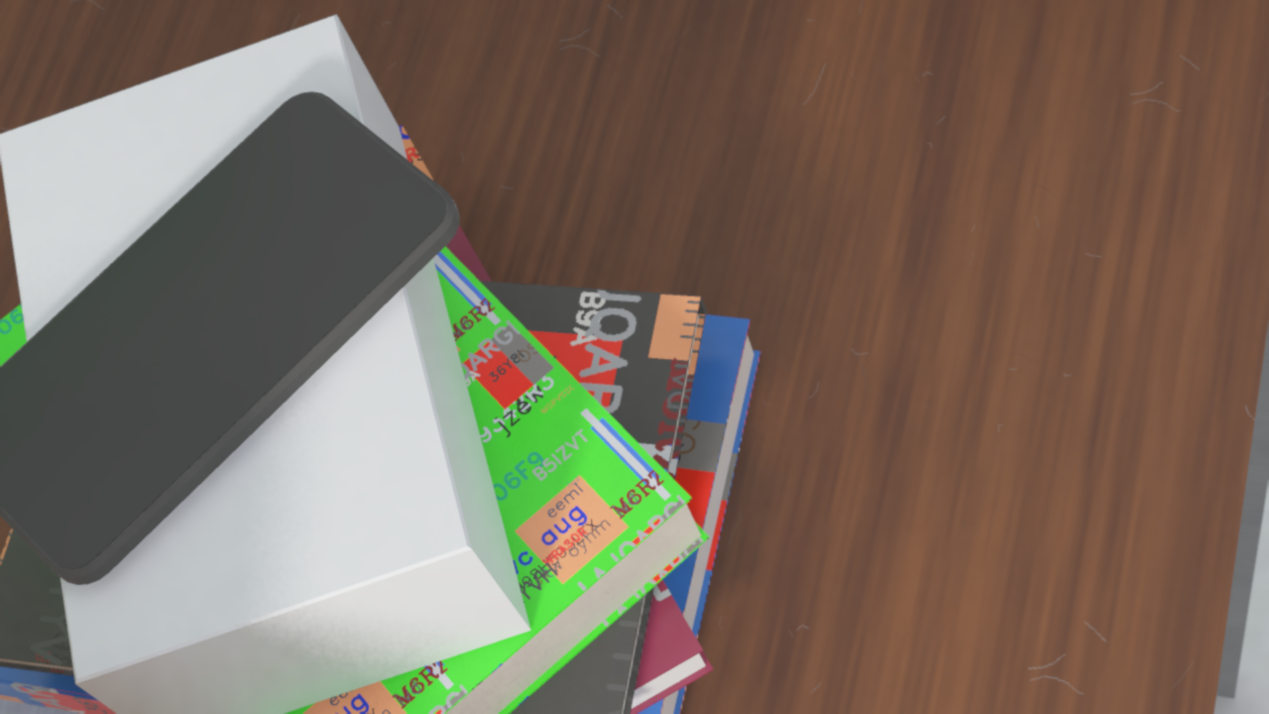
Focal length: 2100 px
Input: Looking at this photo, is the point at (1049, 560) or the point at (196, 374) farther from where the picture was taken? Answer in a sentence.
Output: The point at (1049, 560) is further.
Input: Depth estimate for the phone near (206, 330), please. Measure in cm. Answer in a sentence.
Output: It's about 56.8 cm away.
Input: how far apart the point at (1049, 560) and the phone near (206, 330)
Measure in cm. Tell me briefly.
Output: Around 27.0 cm, point to point.
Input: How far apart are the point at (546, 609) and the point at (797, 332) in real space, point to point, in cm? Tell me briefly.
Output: About 16.6 cm, straight-line.
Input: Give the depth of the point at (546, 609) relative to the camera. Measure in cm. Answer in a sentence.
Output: I'd say 58.9 cm.
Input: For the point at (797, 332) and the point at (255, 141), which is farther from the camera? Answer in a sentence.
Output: The point at (797, 332) is more distant.
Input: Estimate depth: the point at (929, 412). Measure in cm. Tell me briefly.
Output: Approximately 68.7 cm.
